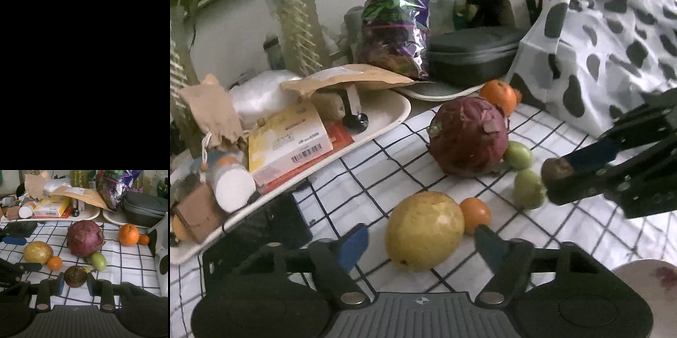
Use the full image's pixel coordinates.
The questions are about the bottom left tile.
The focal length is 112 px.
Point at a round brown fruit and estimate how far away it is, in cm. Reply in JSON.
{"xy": [75, 276], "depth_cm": 13.9}
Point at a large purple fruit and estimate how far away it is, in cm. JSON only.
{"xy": [84, 240], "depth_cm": 19.7}
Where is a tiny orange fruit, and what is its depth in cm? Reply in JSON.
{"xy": [144, 240], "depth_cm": 23.6}
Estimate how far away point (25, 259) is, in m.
0.220
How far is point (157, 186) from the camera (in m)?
0.297
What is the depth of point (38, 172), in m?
0.421
